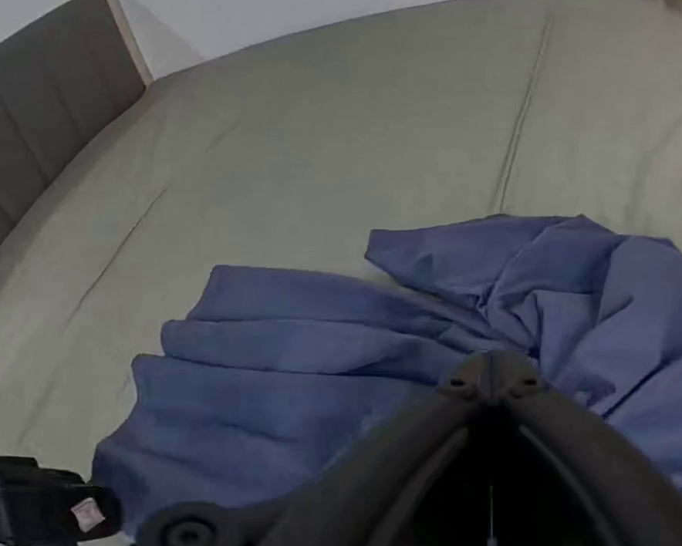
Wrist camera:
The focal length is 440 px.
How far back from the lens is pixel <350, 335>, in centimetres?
Around 31.4 cm.
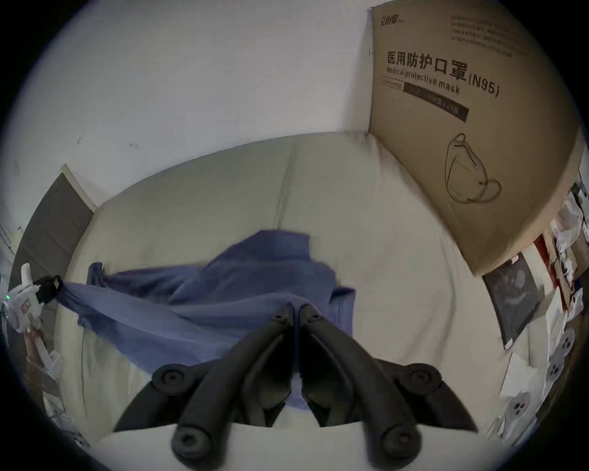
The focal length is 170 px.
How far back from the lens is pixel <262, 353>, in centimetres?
Around 6.3 cm.
